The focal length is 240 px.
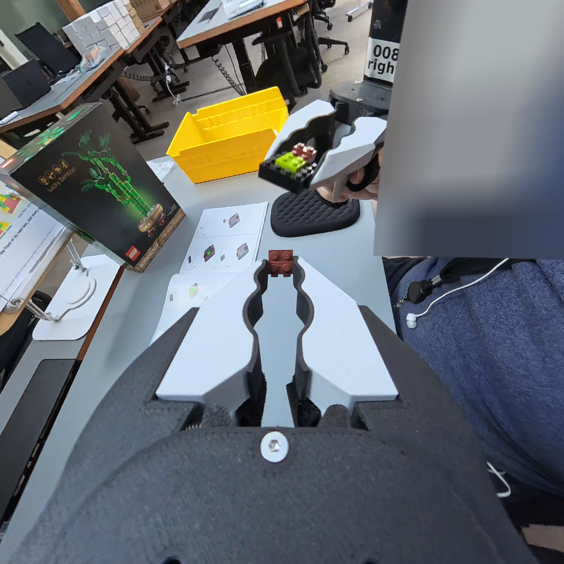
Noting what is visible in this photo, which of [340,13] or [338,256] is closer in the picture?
[338,256]

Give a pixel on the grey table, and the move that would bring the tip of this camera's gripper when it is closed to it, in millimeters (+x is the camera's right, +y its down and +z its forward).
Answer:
(320, 253), offset (73, -39, 298)

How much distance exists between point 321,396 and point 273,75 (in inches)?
88.87

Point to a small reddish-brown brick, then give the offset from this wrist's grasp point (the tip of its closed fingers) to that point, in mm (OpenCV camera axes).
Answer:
(280, 262), offset (-1, 2, -2)

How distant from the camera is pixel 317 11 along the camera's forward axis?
7.330 feet

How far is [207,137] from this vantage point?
752 mm

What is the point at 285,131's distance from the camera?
0.18 m

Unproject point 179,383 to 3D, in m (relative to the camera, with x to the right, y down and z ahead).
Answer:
(-0.029, 0.029, 0.067)

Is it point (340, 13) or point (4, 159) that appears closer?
point (4, 159)

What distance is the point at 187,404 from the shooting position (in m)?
0.06

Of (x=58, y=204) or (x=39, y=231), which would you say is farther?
(x=39, y=231)

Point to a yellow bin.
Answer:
(226, 137)

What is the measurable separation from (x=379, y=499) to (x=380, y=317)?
0.35 meters

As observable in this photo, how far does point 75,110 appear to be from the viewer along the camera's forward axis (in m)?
0.41

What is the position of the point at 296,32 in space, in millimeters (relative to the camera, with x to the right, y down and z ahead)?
(160, -2795, 2654)

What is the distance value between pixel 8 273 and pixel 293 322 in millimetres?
476

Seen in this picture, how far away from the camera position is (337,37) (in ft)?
9.84

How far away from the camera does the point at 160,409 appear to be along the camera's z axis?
0.06m

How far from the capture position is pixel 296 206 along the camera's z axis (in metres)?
0.51

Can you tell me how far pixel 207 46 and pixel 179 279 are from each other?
1685 mm

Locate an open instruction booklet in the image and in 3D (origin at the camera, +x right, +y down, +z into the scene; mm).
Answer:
(228, 235), at (-121, -107, 540)
